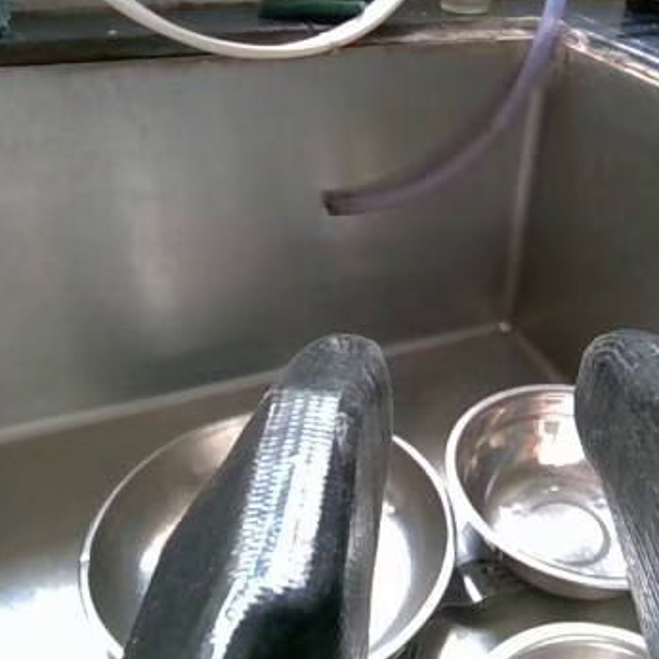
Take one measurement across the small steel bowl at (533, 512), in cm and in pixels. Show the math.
True span ≈ 12.1 cm
Edges: (496, 394), (558, 592)
Apparent span = √((558 - 496)² + (592 - 394)²) = 207 px
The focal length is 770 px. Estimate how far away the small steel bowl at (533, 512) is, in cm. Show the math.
Distance = focal length · true span / apparent span = 770 · 12.1 / 207 = 45.0 cm
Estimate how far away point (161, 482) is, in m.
0.416
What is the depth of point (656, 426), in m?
0.074
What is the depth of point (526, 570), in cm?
39.2
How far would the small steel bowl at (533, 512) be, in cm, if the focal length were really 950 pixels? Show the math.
Distance = focal length · true span / apparent span = 950 · 12.1 / 207 = 55.5 cm
